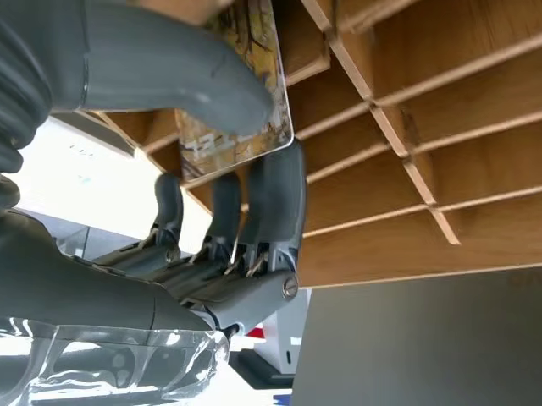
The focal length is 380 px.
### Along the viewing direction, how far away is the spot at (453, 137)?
0.104 m.

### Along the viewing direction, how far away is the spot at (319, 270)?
0.186 m.

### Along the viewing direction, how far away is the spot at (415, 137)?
0.112 m.

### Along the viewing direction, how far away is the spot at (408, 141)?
0.114 m.

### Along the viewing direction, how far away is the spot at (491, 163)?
0.118 m.

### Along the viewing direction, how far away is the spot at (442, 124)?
0.107 m.

